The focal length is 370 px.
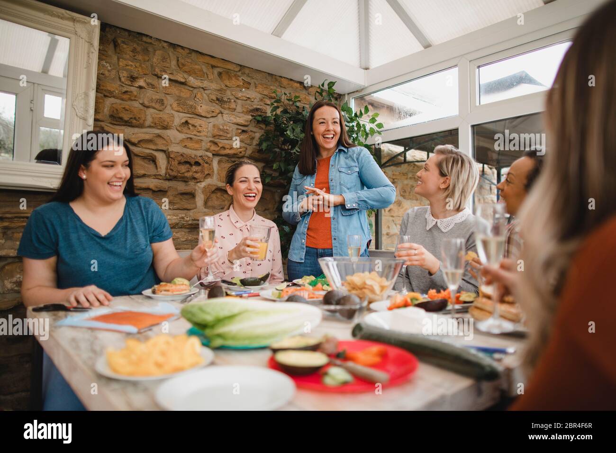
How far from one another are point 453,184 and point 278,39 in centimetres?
236

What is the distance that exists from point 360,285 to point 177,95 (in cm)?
292

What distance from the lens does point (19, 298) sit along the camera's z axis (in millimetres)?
2615

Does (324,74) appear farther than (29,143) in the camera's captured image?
Yes

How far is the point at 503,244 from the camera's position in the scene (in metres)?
0.91

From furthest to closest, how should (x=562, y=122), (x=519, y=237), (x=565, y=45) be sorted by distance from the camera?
(x=565, y=45), (x=519, y=237), (x=562, y=122)

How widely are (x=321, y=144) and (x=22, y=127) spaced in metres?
2.13

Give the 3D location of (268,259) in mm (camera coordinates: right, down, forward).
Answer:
(-289, 241, 2729)

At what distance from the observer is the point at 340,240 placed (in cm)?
277

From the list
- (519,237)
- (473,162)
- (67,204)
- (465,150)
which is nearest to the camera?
(519,237)

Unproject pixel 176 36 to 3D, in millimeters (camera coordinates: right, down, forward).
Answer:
(-1142, -1658, 3252)

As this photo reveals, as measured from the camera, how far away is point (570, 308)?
43cm

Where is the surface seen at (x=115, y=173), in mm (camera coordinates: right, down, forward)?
(-939, -258, 1819)

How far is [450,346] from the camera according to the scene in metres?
0.73

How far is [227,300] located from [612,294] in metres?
0.67

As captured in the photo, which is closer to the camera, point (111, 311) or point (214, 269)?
point (111, 311)

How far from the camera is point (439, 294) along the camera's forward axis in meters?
1.51

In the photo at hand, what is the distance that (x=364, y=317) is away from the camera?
108 centimetres

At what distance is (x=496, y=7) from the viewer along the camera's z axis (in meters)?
3.27

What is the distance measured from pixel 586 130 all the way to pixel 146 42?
11.8ft

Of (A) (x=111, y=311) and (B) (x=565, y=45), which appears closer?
(A) (x=111, y=311)

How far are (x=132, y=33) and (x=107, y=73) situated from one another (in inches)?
17.3

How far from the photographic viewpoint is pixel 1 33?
8.41ft
